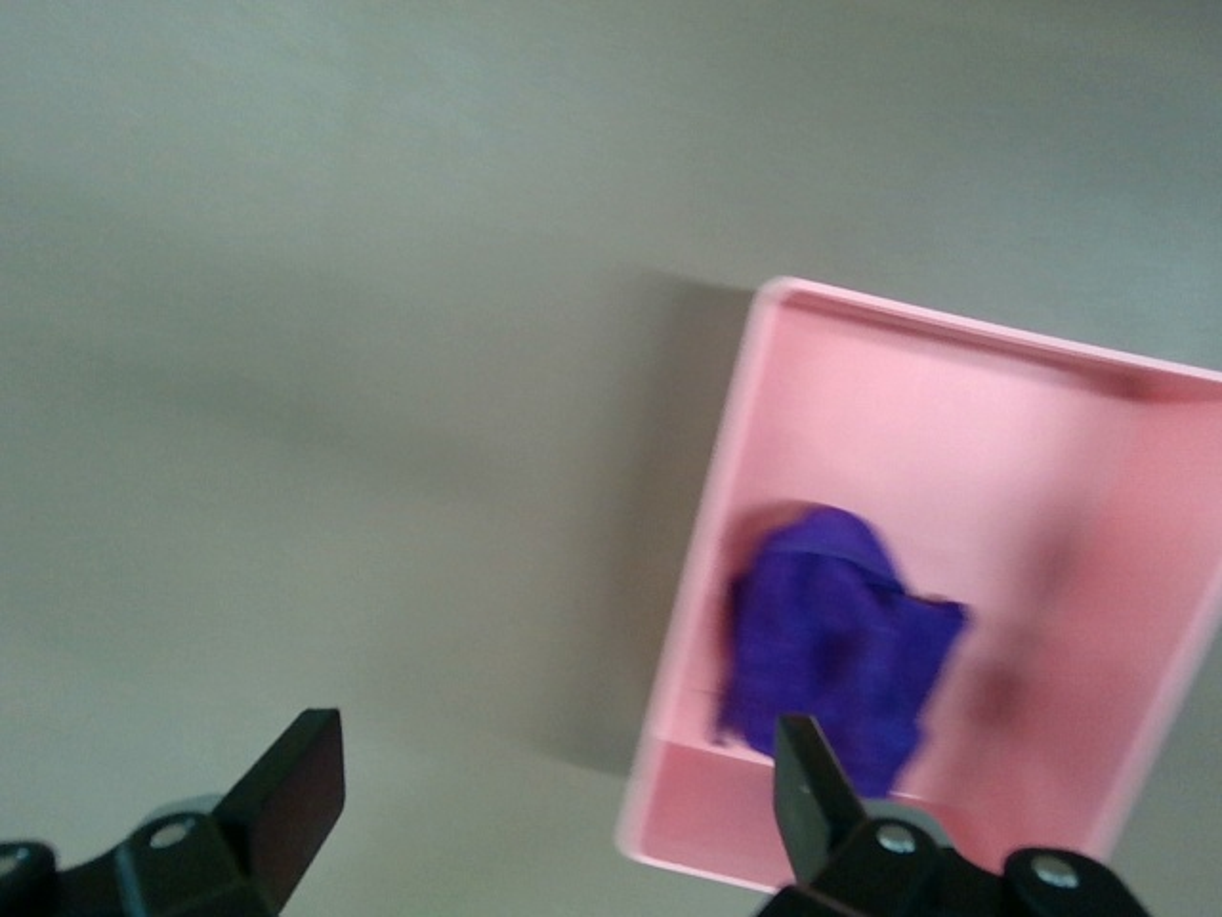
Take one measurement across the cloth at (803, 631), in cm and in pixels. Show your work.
Real size ≈ 12.9 cm
Edge pixels: (732, 600), (932, 687)
Size in the image = √((932 - 732)² + (687 - 600)²) = 218 px
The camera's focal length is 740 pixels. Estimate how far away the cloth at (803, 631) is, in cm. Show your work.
Distance from the camera = focal length · real size / size in the image = 740 · 12.9 / 218 = 43.8 cm
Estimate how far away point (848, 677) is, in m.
0.428
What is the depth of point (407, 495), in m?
0.473
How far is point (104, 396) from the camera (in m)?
0.473
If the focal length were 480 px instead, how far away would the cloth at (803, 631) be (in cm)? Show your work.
Distance from the camera = focal length · real size / size in the image = 480 · 12.9 / 218 = 28.4 cm
